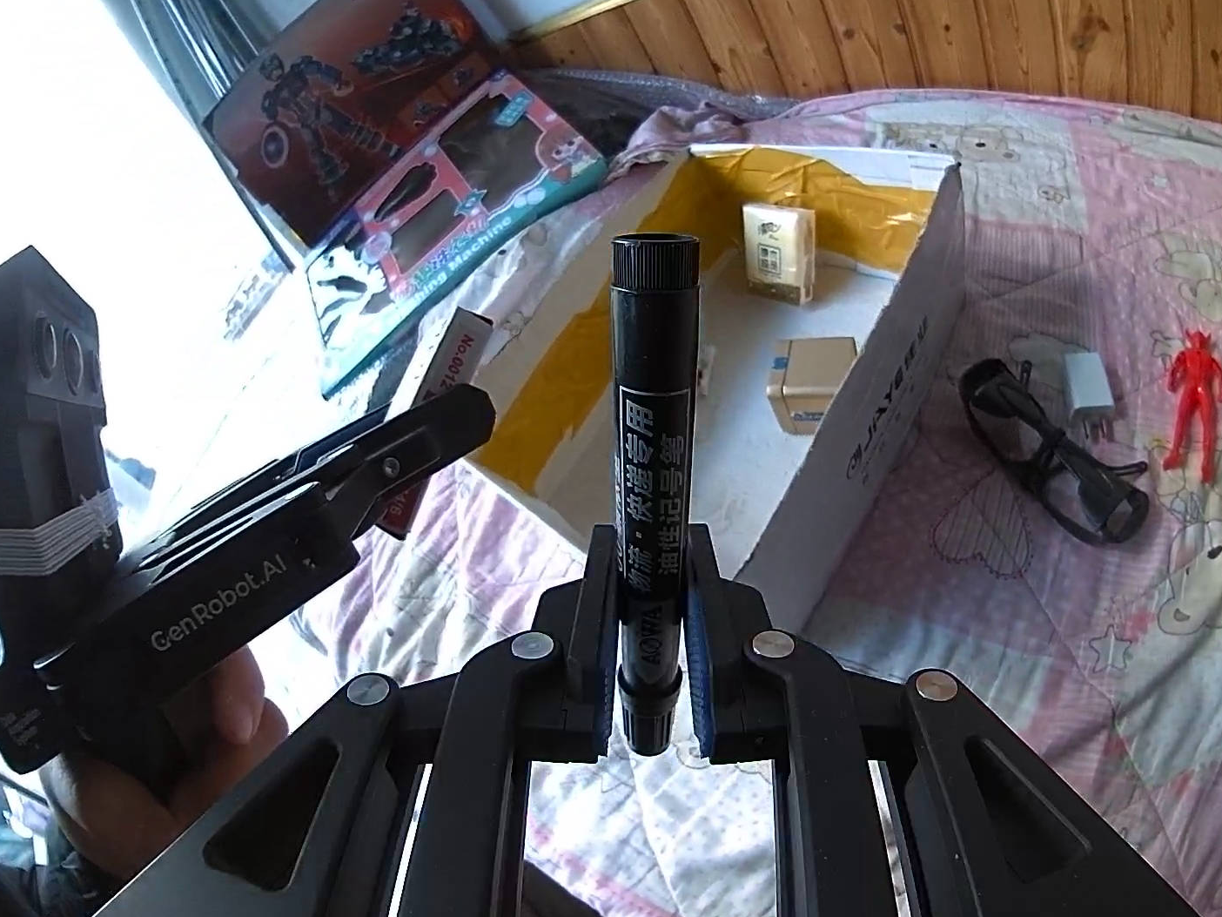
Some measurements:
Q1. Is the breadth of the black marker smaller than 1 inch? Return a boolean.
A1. true

